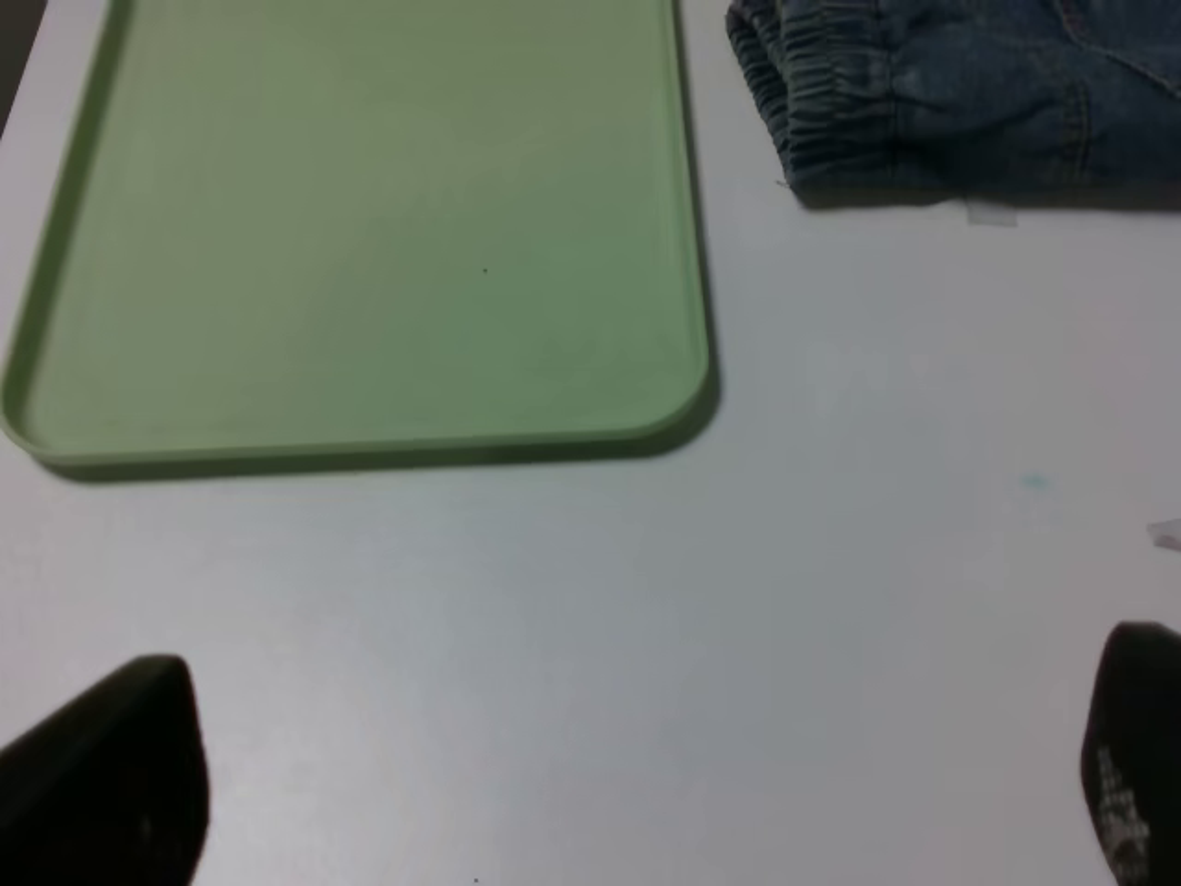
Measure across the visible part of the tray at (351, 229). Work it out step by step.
True size: about 27.5 cm
Edge pixels: (43, 234), (694, 221)
Apparent size = sqrt((694 - 43)^2 + (234 - 221)^2) = 651 px
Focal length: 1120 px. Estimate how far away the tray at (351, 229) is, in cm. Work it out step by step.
Depth = focal length * true size / apparent size = 1120 * 27.5 / 651 = 47.3 cm
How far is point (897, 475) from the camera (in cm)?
40.5
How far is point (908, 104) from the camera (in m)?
0.443
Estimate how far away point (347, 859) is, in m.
0.335
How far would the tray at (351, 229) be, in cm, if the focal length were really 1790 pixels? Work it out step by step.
Depth = focal length * true size / apparent size = 1790 * 27.5 / 651 = 75.6 cm
